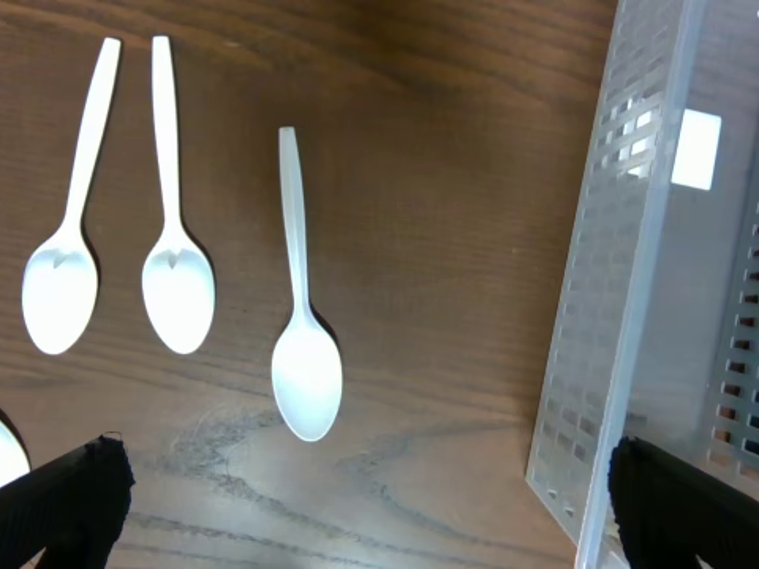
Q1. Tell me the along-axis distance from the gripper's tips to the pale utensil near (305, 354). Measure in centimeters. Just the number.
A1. 16.6

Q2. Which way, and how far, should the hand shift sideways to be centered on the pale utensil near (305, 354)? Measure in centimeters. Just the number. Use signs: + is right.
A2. -3.2

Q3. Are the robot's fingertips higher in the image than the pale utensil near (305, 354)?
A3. no

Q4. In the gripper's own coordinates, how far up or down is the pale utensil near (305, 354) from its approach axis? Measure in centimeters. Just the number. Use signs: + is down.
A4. 8.6

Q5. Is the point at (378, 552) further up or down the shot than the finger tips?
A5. down

